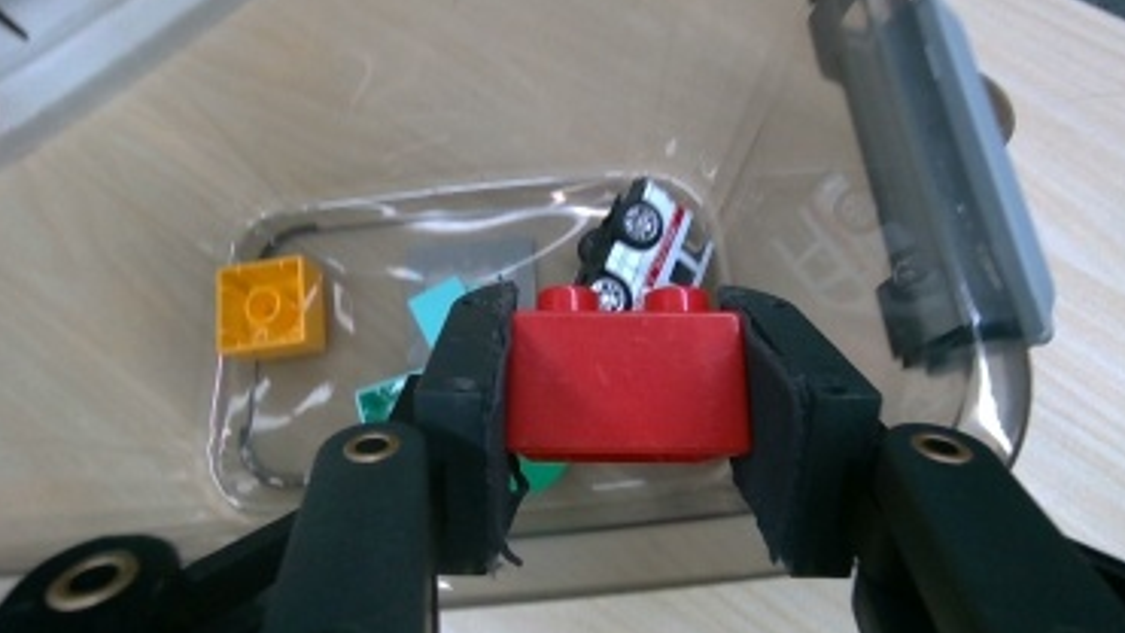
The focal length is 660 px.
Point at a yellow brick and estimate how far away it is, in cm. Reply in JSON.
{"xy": [275, 302], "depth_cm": 23.8}
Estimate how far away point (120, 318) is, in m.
0.264
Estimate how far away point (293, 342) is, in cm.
23.1
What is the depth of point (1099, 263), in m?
0.251
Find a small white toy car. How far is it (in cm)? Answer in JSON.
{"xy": [649, 244], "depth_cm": 21.4}
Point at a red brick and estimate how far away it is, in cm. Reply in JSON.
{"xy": [624, 384], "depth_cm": 8.7}
